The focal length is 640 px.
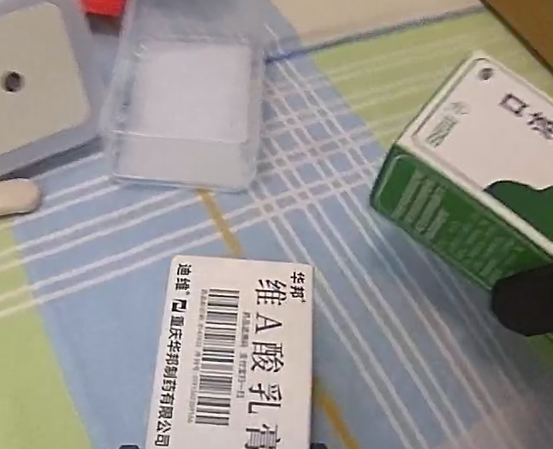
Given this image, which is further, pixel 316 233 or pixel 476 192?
pixel 316 233

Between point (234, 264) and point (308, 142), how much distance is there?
0.100 m

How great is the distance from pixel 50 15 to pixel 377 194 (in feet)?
0.425

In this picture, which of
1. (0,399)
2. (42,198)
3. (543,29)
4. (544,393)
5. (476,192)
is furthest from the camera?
(543,29)

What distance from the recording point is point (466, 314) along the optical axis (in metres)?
0.214

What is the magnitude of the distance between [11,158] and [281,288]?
0.120 metres

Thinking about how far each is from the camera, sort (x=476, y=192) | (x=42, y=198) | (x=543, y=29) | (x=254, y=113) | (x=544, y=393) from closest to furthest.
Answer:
(x=476, y=192) → (x=544, y=393) → (x=42, y=198) → (x=254, y=113) → (x=543, y=29)

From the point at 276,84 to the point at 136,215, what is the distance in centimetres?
8.7

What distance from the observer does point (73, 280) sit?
0.205 metres

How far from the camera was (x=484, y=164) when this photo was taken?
0.162 metres

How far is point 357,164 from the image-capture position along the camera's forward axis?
0.810 ft

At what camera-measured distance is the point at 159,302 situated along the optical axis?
20.4 cm

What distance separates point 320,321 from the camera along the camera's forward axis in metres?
0.207

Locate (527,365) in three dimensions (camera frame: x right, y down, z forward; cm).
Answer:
(8.8, 4.7, 20.5)

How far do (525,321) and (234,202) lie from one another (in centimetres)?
11.4

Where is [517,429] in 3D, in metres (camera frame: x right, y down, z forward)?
(0.080, 0.065, 0.191)

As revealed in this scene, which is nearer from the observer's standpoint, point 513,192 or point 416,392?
point 513,192

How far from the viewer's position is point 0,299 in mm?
198

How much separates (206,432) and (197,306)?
1.28 inches

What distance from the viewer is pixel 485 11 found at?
12.56 inches

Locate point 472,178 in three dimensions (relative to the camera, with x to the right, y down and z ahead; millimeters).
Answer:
(50, -13, 159)

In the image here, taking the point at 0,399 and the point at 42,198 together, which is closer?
the point at 0,399

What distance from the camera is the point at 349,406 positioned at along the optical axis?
0.190 meters
